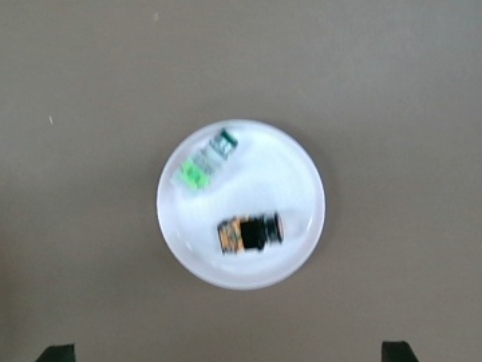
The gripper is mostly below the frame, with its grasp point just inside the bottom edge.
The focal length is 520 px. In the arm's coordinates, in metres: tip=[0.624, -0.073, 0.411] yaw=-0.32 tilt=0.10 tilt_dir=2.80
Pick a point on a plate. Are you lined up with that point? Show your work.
Plate: pixel (269, 176)
Spot straight below the gripper: (285, 176)
Error right in the image ~ -0.018 m
Error up in the image ~ -0.001 m
Image right, in the arm's axes = (cos(yaw), sin(yaw)) = (cos(-0.32), sin(-0.32)) = (0.949, -0.315)
Image up, in the arm's axes = (-sin(yaw), cos(yaw)) = (0.315, 0.949)
Move = error right * image right + error up * image up = -0.018 * (0.949, -0.315) + (-0.001) * (0.315, 0.949) = (-0.017, 0.005) m
Target = tip + move = (0.624, -0.073) + (-0.017, 0.005) = (0.607, -0.068) m
Length of the move = sqrt((-0.017)**2 + 0.005**2) = 0.018 m
Lined up (within 0.02 m)? 0.018 < 0.02, so yes
